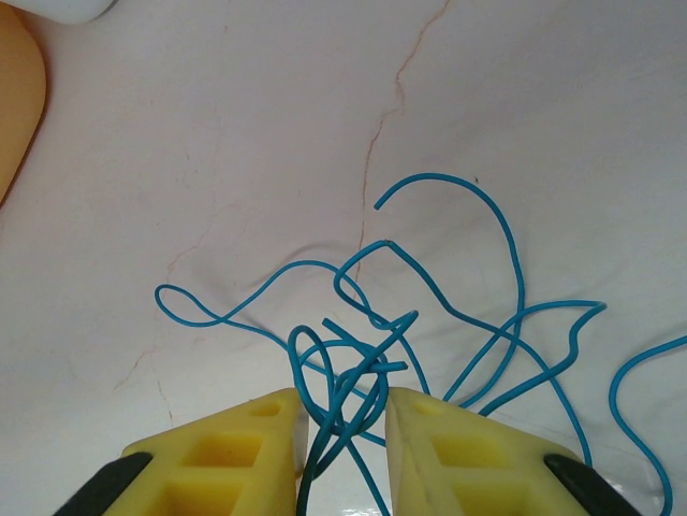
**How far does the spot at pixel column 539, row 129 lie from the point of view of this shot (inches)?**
Estimated at 5.4 in.

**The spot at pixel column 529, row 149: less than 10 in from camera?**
yep

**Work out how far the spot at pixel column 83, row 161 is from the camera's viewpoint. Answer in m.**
Depth: 0.244 m.

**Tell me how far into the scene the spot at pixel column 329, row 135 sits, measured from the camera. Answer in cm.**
17.1 cm, roughly.

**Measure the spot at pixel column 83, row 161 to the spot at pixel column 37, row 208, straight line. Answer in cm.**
About 5.4 cm, straight-line.

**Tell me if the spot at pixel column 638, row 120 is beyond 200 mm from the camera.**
nope

